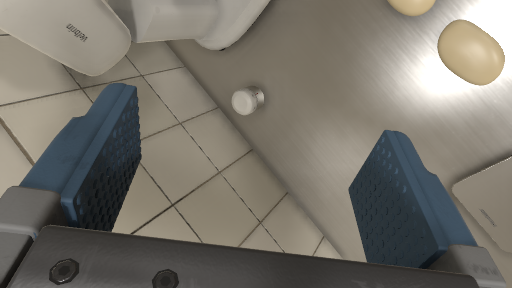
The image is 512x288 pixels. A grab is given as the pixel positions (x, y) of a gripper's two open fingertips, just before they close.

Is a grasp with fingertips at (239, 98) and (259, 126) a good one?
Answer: No

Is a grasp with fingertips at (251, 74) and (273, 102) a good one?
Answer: No

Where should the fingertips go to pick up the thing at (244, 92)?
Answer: [[241, 84], [255, 115]]

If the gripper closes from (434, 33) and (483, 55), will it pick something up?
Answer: No

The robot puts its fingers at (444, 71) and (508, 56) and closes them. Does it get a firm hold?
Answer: Yes

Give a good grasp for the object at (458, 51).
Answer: [[446, 73], [495, 30]]

